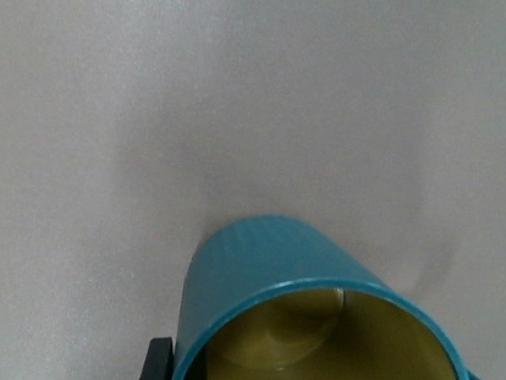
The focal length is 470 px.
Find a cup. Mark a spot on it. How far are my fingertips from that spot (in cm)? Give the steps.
Where the fingertips would meet: at (178, 364), depth ~ 16.4 cm
Cup: at (286, 319), depth ~ 21.4 cm
Ahead = object depth - fingertip depth = 21.4 - 16.4 = 5.0 cm
Right of the fingertips ~ 4.6 cm
Down from the fingertips ~ -0.2 cm
Total distance = sqrt(ahead**2 + right**2 + down**2) = sqrt(5.0**2 + 4.6**2 + (-0.2)**2) = 6.8 cm
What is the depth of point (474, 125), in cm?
21.0
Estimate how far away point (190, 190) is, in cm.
20.9
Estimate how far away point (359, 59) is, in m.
0.204
